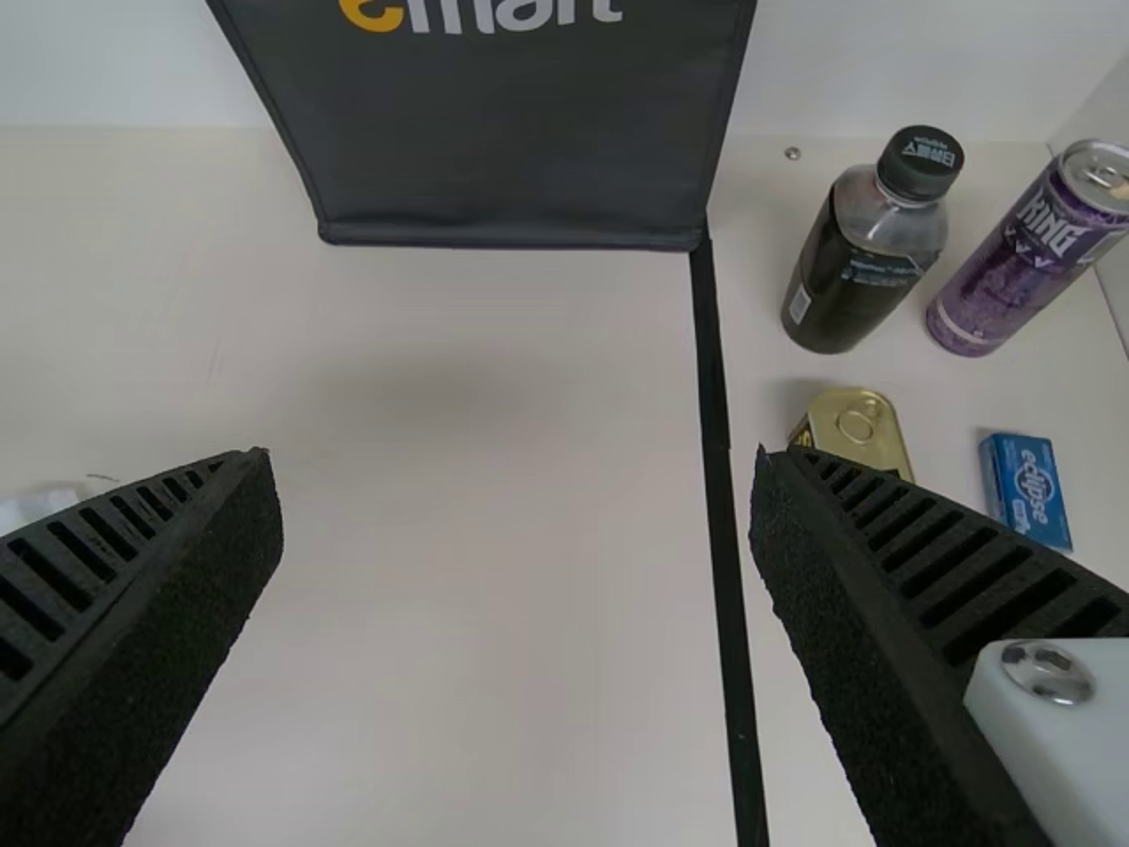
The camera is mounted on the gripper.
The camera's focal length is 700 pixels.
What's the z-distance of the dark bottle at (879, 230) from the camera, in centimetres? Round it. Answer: about 40cm
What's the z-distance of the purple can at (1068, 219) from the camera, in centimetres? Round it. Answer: about 38cm
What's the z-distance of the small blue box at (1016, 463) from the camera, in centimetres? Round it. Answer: about 45cm
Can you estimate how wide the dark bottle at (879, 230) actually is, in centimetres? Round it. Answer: about 7cm
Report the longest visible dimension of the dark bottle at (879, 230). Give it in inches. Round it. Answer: about 6in
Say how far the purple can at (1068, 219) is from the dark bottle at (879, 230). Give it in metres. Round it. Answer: about 0.10m
